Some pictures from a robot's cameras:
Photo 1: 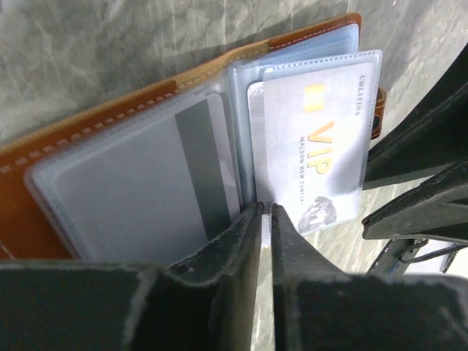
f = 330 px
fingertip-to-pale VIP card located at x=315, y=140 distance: 3.9 cm
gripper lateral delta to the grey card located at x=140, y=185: Left by 3.4 cm
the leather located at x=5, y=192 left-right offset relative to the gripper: Left by 5.5 cm
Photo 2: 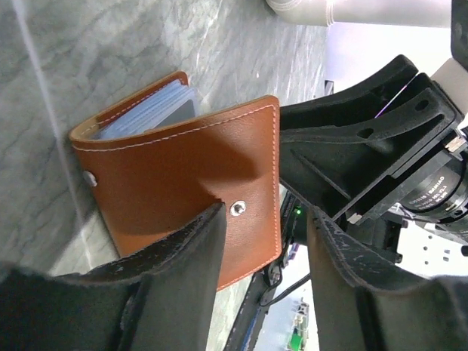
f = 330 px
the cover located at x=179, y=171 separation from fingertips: 4.2 cm
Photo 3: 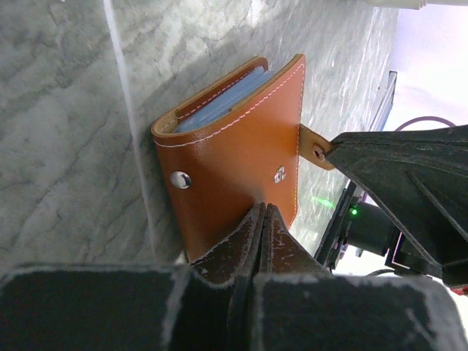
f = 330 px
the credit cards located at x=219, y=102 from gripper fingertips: 5.5 cm
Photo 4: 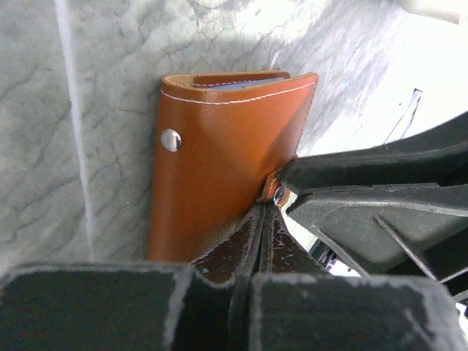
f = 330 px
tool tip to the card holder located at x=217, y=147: 5.4 cm
